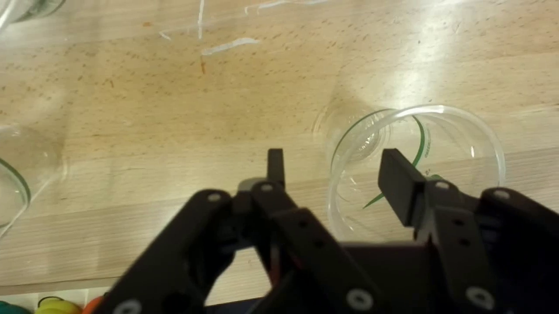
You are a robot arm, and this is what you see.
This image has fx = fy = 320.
depth separation the spot at pixel [218, 194] to the cup at [436, 144] ... 16cm
true distance the spot at pixel [232, 15] to the spot at pixel [442, 159] ... 21cm
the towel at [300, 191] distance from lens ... Not in this picture
